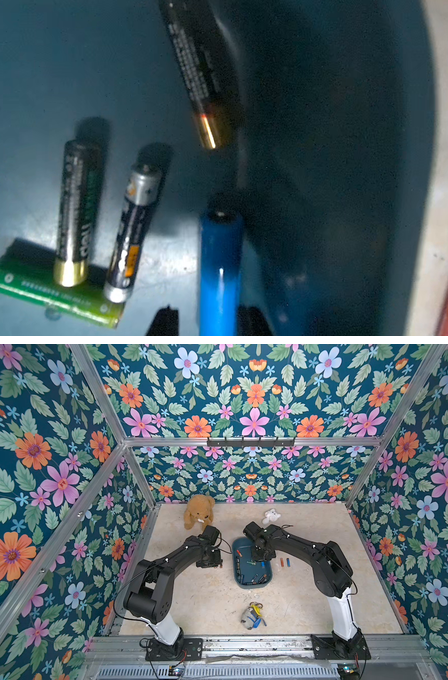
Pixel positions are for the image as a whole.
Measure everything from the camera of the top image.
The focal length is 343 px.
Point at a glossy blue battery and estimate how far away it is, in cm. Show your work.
Position in the image: (217, 282)
Edge pixels: (200, 283), (240, 284)
Span in pixels = sqrt((240 - 200)^2 + (284 - 283)^2) = 40 px
Actual span ≈ 1.3 cm
Distance from the camera = focal length * actual span / span in pixels = 343 * 1.3 / 40 = 11.1 cm
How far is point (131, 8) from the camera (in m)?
0.10
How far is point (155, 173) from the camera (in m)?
0.11
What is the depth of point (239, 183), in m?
0.12
